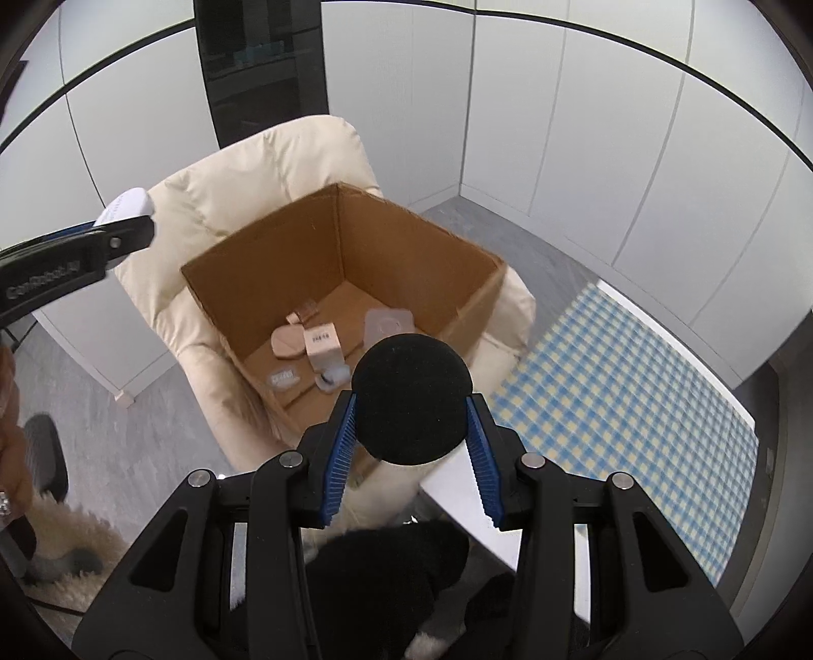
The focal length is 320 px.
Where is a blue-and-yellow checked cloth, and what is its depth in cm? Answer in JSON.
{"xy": [602, 397], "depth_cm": 41.6}
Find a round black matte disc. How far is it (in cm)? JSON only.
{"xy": [410, 381], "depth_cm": 12.0}
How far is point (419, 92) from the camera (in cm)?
102.0
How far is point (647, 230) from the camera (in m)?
0.952
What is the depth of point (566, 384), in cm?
43.2
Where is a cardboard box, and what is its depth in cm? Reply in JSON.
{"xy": [345, 248], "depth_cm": 53.8}
